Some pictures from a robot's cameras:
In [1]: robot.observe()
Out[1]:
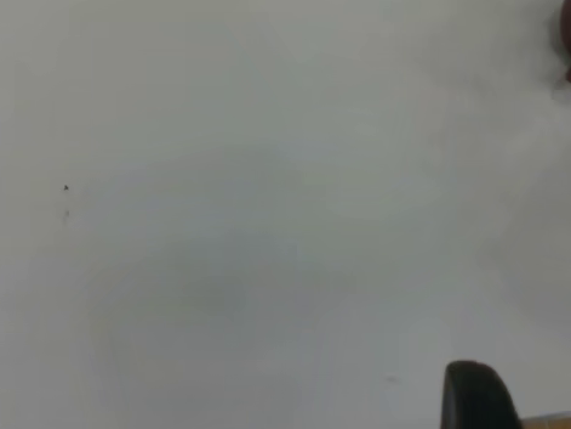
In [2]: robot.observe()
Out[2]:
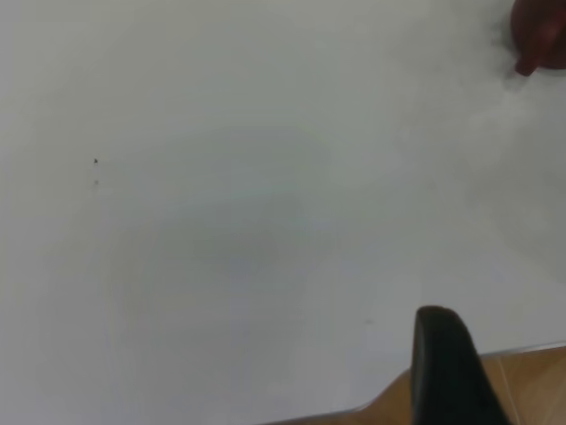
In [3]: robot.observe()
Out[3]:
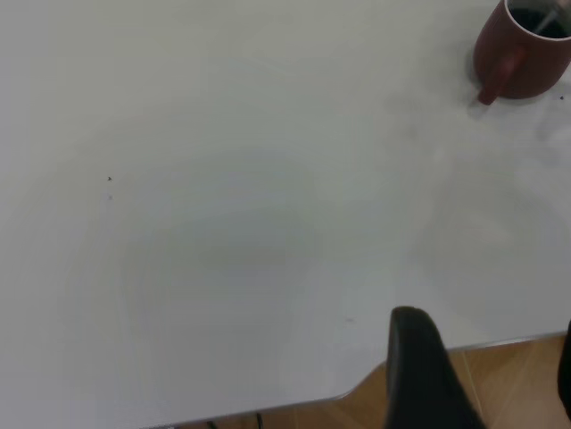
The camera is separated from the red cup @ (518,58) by 20 in.
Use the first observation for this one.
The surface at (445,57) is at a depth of 23 in.
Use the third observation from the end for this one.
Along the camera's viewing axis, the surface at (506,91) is 22 in out.
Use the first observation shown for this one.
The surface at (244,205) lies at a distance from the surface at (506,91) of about 9 in.
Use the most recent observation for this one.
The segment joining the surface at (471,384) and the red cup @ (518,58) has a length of 44 in.
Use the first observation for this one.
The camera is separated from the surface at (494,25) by 24 in.
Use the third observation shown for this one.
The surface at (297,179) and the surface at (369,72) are 6 in apart.
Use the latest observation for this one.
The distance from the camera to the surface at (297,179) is 21 in.
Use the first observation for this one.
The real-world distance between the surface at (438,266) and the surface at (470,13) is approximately 9 in.
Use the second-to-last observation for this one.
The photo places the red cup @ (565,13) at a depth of 19 in.
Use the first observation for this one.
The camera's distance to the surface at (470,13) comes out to 24 in.
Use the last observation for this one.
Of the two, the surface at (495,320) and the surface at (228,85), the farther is the surface at (228,85).
